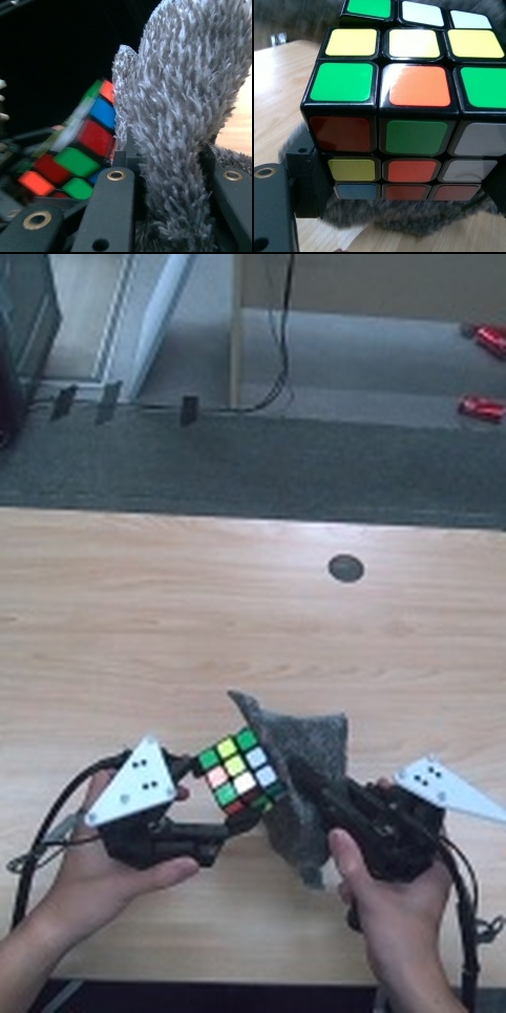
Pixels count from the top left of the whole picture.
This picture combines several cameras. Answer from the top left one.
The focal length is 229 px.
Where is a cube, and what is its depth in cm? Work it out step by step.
Pixel: (78, 152)
Edge pixels: (62, 151), (91, 173)
Size in pixels = sqrt((91 - 62)**2 + (173 - 151)**2) = 36 px
Real size ~ 1.7 cm
Distance = focal length * real size / size in pixels = 229 * 1.7 / 36 = 10.8 cm
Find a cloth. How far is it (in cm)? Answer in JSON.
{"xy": [186, 121], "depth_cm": 7.1}
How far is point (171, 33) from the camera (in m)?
0.072
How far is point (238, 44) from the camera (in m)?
0.070
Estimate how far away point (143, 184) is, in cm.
7.6
